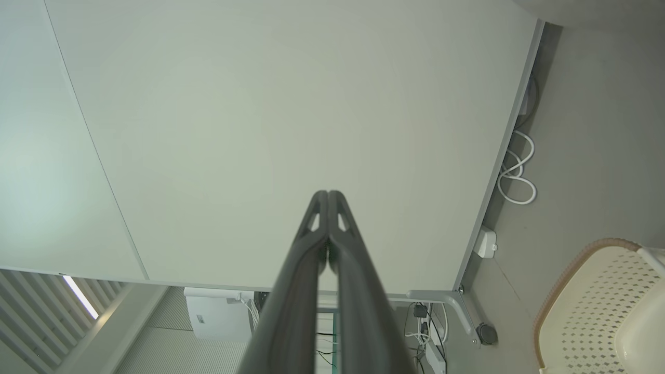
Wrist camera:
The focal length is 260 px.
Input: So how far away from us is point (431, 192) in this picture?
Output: 754 mm.
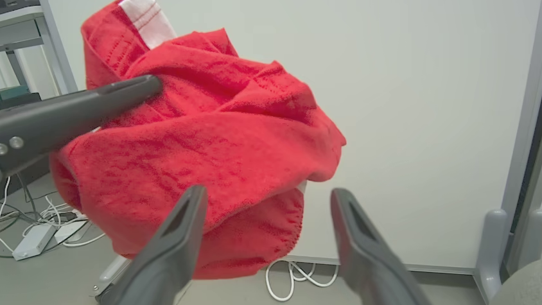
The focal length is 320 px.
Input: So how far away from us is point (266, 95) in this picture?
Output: 160 mm.
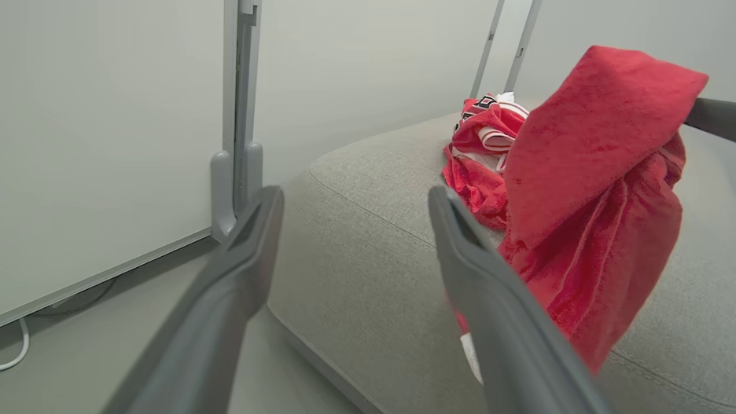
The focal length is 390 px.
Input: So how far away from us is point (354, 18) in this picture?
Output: 838 mm.
